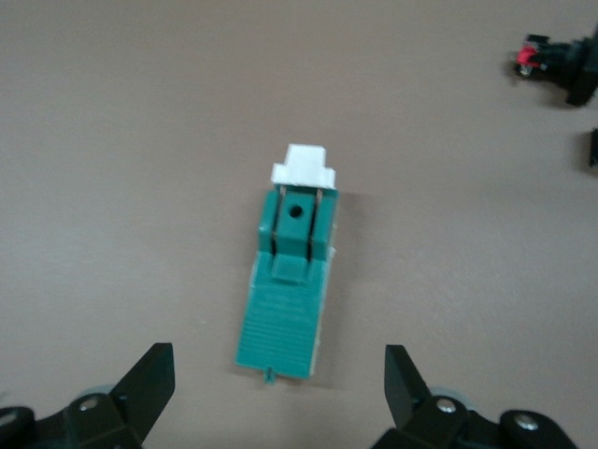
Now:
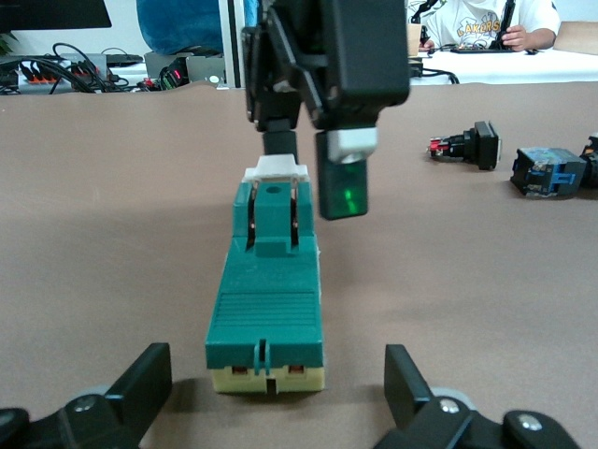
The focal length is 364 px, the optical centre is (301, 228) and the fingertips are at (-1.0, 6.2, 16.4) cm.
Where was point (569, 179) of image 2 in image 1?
out of view
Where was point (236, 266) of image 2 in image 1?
[260, 289]
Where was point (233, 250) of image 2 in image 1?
[258, 267]
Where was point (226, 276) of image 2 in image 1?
[251, 300]
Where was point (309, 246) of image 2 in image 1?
[318, 274]
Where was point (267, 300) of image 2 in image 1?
[278, 332]
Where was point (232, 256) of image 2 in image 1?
[257, 275]
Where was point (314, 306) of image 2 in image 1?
[310, 344]
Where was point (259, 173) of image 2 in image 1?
[286, 179]
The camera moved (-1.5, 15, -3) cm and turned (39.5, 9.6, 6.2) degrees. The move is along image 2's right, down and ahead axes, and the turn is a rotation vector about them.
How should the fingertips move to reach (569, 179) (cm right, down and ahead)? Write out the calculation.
Match in image 1: out of view, so can't triangulate
Estimated depth: about 28.1 cm
Right of the camera: about 21.0 cm
Down from the camera: about -3.9 cm
Offset = (right, down, depth) - fingertips = (21.0, -3.9, 28.1) - (-1.0, 6.2, 16.4) = (22.0, -10.1, 11.7) cm
Between the fingers? no
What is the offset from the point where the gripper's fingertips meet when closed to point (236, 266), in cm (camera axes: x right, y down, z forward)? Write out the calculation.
Match in image 1: (260, 289)
Lens distortion: small
With the camera's turn undone = (260, 289) rotated by (-39.5, -9.6, -6.2) degrees = (185, 673)
Shift in y = 673 - 266 = 407 px
Pixels from centre = 673 - 228 = 445 px
Depth = (focal length * move down - pixels from centre * move ahead) / shift = (364 * 15 - 445 * (-3)) / 407 = (5460 - (-1335)) / 407 = 6795 / 407 = 16.7 cm
Right of the camera = (x - centre x) * depth / focal length = (236 - 301) * 16.7 / 364 = -3.0 cm
Down from the camera = (y - centre y) * depth / focal length = (266 - 228) * 16.7 / 364 = 1.7 cm
Offset = (right, down, depth) - fingertips = (-3.0, 1.7, 16.7) - (-1.0, 6.2, 16.4) = (-2.0, -4.5, 0.3) cm
Between the fingers? no
